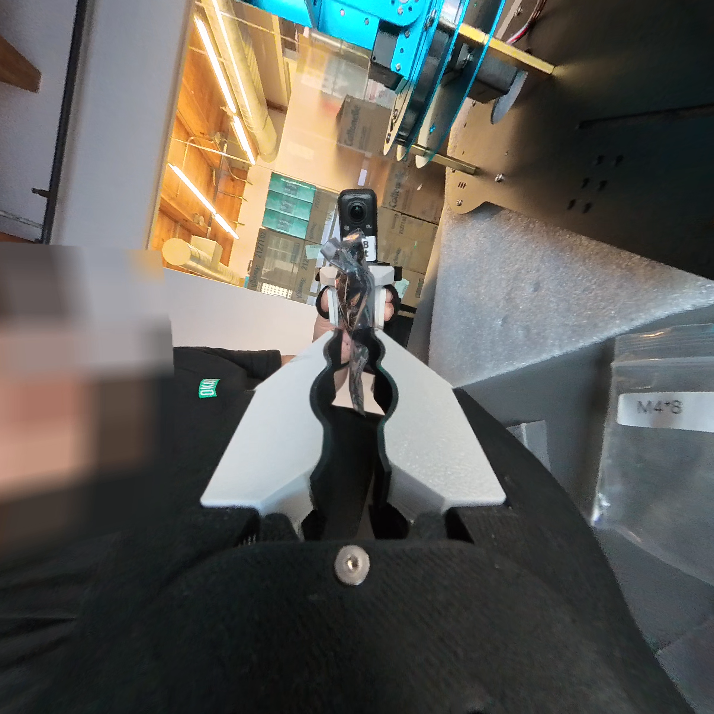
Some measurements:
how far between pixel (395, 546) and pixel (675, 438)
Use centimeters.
8.6 centimeters.
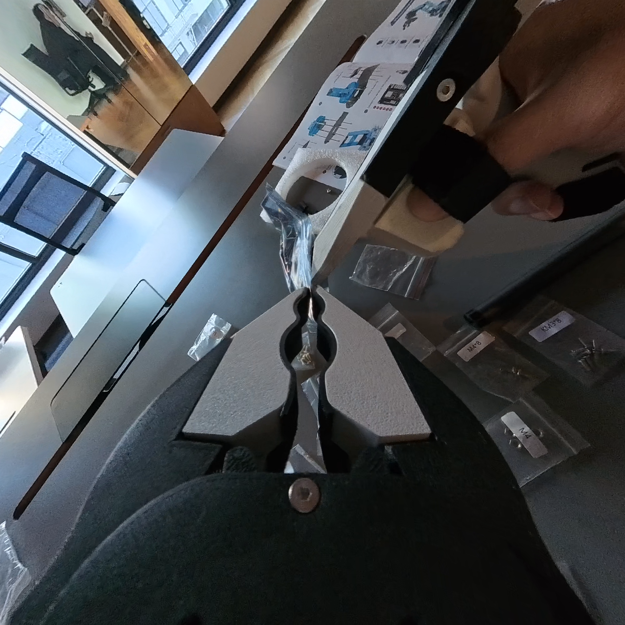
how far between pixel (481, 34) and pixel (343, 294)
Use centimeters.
21.5 centimeters.
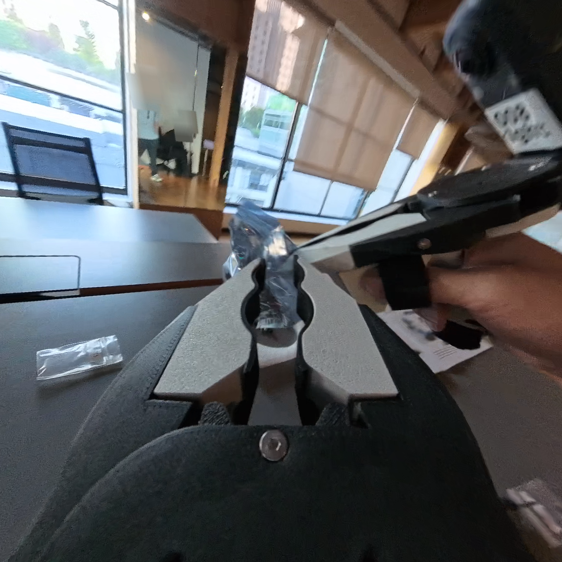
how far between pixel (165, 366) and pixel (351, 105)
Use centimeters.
469.6 centimeters.
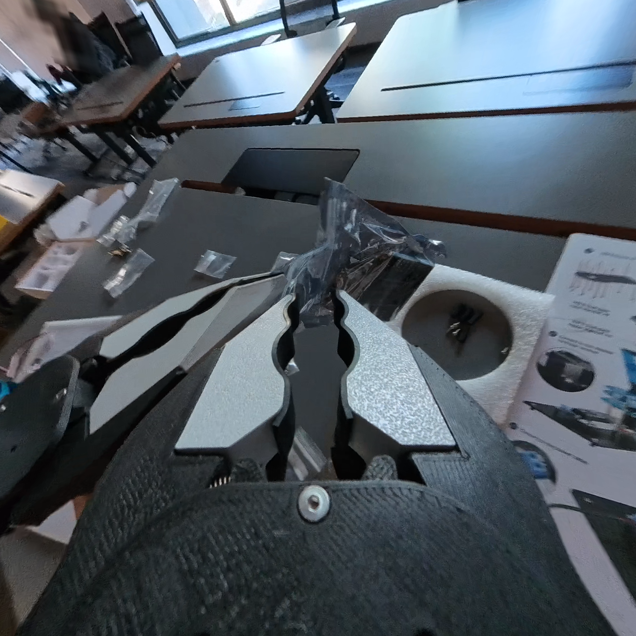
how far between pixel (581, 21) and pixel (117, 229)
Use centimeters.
161.1 centimeters.
